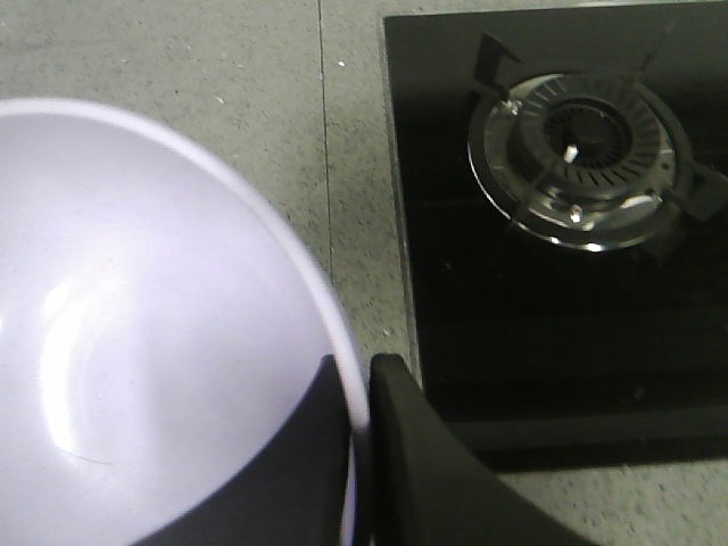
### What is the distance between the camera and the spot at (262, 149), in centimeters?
about 47.3 cm

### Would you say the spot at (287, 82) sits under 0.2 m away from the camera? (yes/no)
no

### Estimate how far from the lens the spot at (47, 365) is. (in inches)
about 6.3 in

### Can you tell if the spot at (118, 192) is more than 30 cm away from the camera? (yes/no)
no

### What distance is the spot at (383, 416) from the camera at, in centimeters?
about 9.2 cm

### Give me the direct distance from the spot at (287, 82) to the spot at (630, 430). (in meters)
about 0.383 m

